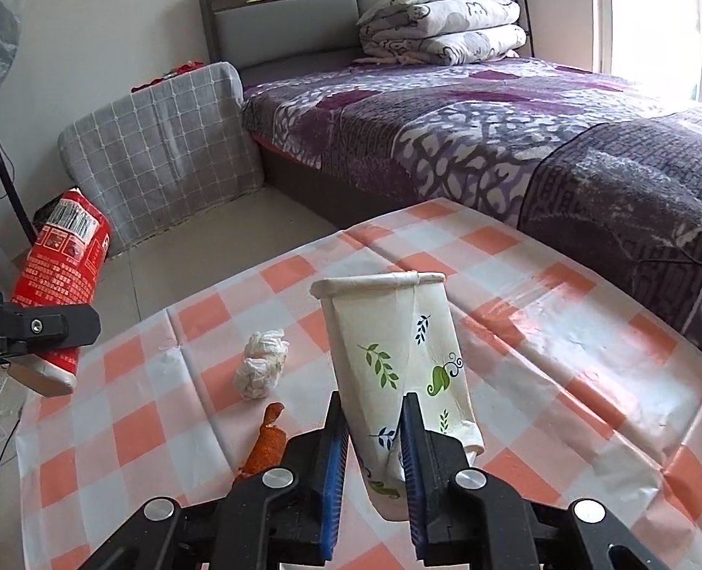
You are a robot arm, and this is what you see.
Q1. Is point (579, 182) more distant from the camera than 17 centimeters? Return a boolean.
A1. true

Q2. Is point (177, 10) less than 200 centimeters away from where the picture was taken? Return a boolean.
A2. true

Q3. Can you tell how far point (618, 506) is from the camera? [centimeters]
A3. It's about 18.4 centimeters away.

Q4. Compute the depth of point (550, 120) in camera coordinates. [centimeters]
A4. About 56.3 centimeters.

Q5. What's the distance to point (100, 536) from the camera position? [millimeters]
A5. I'd estimate 223 millimeters.

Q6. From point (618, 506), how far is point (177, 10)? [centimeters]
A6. I'd say 204.7 centimeters.

